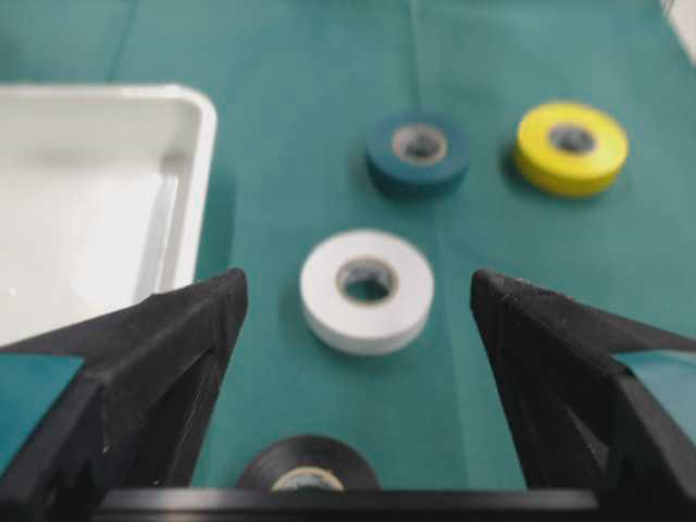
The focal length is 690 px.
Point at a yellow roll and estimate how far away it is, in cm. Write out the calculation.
Location: (571, 147)
Opposite edges: (516, 137), (625, 161)
Apparent size = √((625 − 516)² + (161 − 137)²) = 112 px
Physical size ≈ 7.4 cm
Distance from the camera = focal length × physical size / apparent size = 690 × 7.4 / 112 = 45.6 cm
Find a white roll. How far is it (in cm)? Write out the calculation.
Location: (359, 326)
Opposite edges: (300, 292), (433, 292)
Apparent size = 433 − 300 = 133 px
Physical size ≈ 7.5 cm
Distance from the camera = focal length × physical size / apparent size = 690 × 7.5 / 133 = 38.9 cm
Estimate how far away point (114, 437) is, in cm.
9.6
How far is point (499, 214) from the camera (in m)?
0.458
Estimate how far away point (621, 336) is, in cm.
10.9
